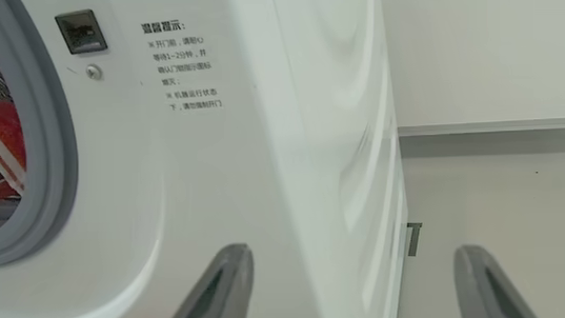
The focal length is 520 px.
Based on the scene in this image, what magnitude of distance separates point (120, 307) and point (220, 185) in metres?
0.163

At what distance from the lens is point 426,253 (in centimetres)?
82.1

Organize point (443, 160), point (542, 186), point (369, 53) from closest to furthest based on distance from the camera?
point (369, 53), point (542, 186), point (443, 160)

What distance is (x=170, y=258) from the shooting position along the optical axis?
0.358m

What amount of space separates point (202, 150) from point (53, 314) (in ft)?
0.848

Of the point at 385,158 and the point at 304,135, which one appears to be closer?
the point at 304,135

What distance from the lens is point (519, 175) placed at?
0.953 m

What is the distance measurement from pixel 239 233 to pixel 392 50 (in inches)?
27.17

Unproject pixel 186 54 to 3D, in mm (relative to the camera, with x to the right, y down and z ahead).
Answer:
(-49, -52, 280)

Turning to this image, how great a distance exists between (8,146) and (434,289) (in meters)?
0.579

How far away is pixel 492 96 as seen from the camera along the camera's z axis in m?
0.931

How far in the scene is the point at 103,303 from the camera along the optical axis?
1.405ft

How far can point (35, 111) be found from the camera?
34.2 centimetres

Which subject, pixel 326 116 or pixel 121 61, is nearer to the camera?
pixel 121 61

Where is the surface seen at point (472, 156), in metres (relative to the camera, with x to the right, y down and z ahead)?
(0.385, -0.009, 1.041)

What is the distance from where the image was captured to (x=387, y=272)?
25.59 inches

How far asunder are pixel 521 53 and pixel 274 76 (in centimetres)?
71.8

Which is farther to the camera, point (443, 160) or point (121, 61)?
point (443, 160)

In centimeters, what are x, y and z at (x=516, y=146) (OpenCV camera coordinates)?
(47.5, -2.9, 103.8)

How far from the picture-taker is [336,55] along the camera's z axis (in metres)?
0.450

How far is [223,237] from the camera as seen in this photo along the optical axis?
13.29 inches

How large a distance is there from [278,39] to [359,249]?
247 millimetres

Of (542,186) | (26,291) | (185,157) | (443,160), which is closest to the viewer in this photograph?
(185,157)
